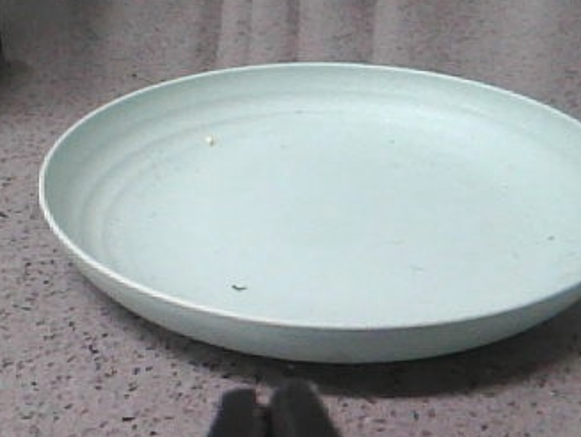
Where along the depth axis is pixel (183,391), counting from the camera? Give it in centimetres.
23.6
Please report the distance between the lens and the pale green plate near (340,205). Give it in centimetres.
32.2
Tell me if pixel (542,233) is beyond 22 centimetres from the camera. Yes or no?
Yes.
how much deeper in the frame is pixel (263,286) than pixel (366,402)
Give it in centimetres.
4.2
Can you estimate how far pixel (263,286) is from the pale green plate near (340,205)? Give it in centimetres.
6.0
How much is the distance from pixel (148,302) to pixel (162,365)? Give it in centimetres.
2.3
